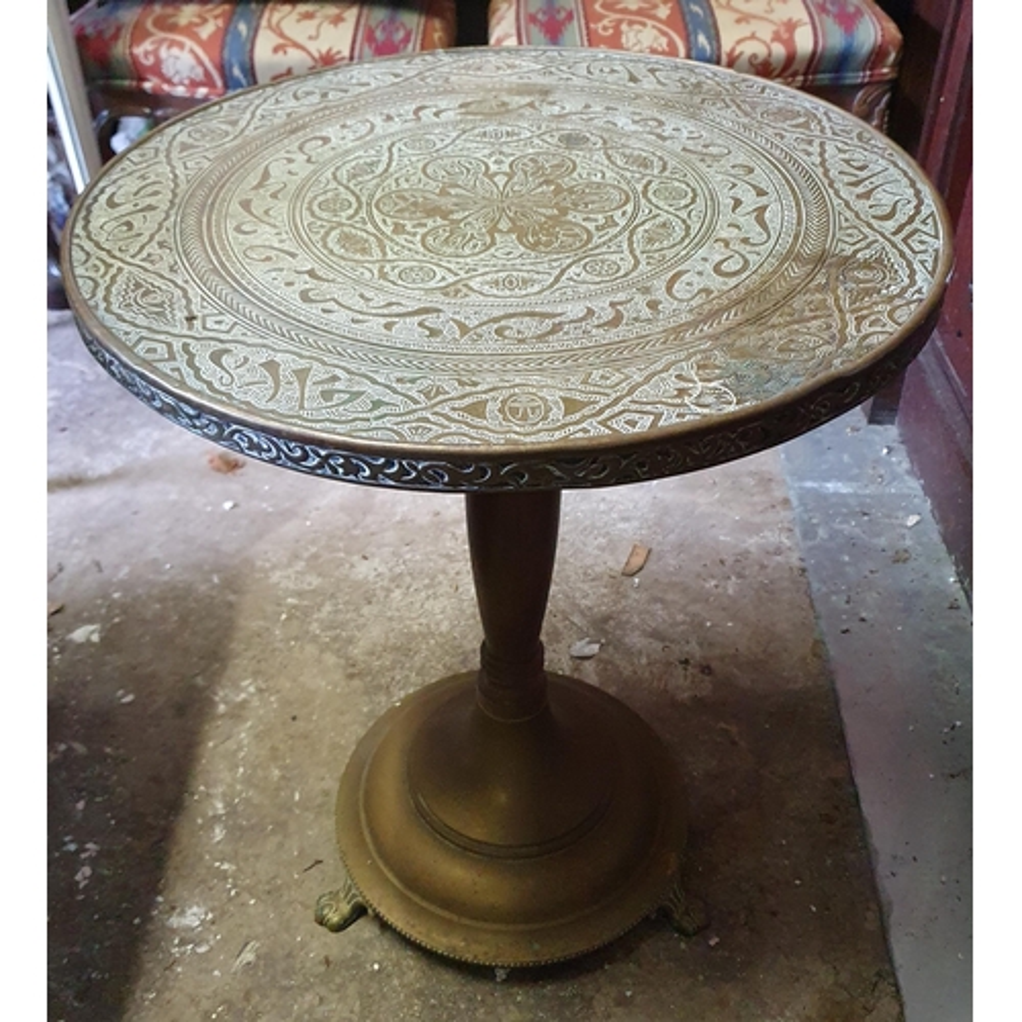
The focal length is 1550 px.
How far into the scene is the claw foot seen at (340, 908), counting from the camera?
1.28 meters
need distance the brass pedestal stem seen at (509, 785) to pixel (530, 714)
0.06 meters
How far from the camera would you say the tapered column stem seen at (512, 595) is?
1.20 meters
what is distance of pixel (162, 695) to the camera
1.49 meters
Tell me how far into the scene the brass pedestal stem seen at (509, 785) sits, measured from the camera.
1.30 meters
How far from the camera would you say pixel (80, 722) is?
1.46 meters
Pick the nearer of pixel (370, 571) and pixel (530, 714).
pixel (530, 714)
